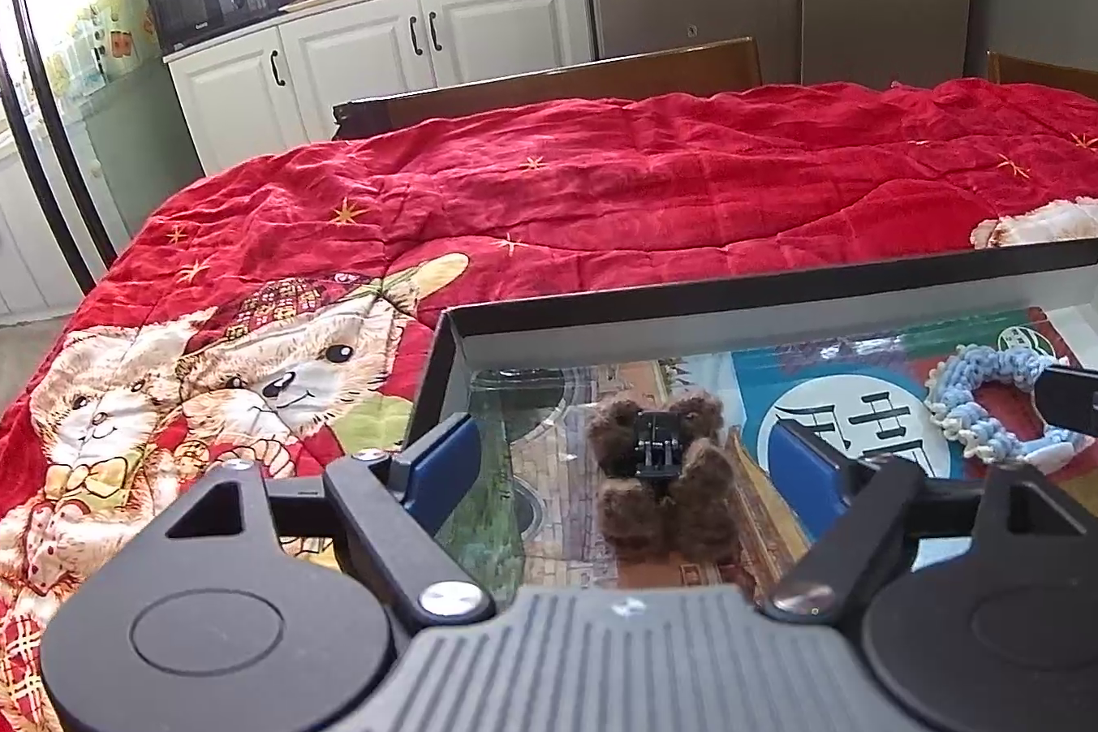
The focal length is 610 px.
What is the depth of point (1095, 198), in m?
0.325
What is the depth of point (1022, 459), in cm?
16.6
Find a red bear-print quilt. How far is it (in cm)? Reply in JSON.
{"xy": [264, 321], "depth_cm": 29.1}
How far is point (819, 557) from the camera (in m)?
0.069
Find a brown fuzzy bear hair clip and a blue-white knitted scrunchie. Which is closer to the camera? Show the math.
Brown fuzzy bear hair clip: at (666, 486), depth: about 16.3 cm
Blue-white knitted scrunchie: at (950, 387), depth: about 19.8 cm
Depths: 16.3 < 19.8
Answer: brown fuzzy bear hair clip
